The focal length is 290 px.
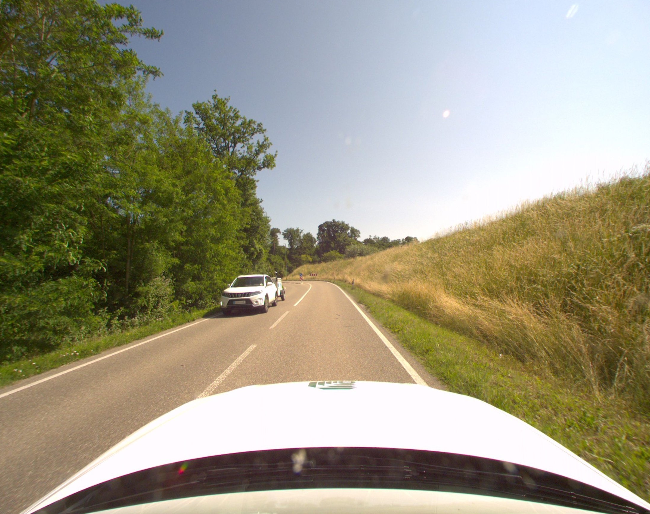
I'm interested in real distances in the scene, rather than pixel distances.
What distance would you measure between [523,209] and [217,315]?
1379 cm

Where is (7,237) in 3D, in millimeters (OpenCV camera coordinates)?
(-7120, -424, 6590)

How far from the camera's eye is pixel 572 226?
9280 mm

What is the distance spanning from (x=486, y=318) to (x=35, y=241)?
10.7 meters

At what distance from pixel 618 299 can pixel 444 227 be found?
19237 millimetres

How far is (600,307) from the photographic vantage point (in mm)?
5016

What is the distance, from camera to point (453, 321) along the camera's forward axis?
750 cm

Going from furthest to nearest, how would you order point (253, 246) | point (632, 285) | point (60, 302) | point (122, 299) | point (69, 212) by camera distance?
1. point (253, 246)
2. point (122, 299)
3. point (69, 212)
4. point (60, 302)
5. point (632, 285)

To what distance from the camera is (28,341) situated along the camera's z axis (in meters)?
7.41

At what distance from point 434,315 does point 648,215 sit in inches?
228

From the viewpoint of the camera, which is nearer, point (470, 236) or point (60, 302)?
point (60, 302)

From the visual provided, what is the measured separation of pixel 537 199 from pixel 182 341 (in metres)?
17.5

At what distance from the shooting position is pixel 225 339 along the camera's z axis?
22.5ft

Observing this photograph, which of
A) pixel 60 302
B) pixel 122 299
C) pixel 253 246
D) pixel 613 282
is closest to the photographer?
pixel 613 282

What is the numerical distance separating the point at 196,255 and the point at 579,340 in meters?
18.0

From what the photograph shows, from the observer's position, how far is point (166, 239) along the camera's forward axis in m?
13.1

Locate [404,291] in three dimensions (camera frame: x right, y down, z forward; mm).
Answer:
(3647, 1590, 13201)

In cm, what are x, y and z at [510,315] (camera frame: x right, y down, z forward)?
(371, 117, 571)

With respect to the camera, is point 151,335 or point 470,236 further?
point 470,236

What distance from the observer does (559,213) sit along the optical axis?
11.0m

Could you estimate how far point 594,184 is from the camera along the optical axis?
1042 centimetres

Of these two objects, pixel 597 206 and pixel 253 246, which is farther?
pixel 253 246

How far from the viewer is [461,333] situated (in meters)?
6.91
